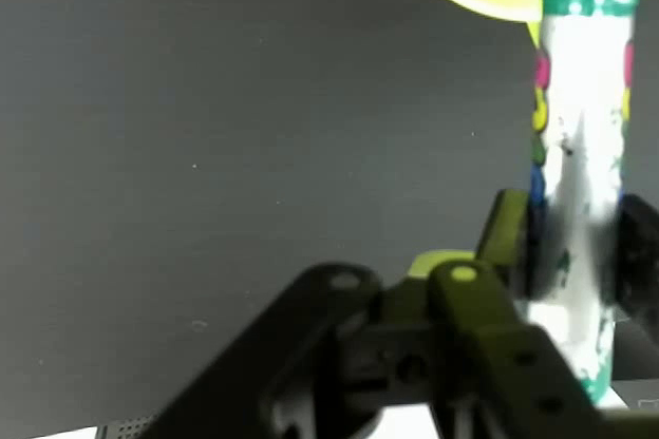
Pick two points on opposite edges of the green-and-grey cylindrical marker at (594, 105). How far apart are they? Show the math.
Physical size ≈ 1.9 cm
Edges: (536, 102), (627, 108)
Size in the image = sqrt((627 - 536)^2 + (108 - 102)^2) = 91 px
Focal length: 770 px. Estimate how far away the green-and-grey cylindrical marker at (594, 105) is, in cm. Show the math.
Depth = focal length * physical size / size in the image = 770 * 1.9 / 91 = 16.1 cm
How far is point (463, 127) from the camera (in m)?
0.352
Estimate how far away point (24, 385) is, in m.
0.445
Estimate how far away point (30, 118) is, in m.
0.322
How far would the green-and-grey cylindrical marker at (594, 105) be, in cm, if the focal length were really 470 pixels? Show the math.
Depth = focal length * physical size / size in the image = 470 * 1.9 / 91 = 9.8 cm
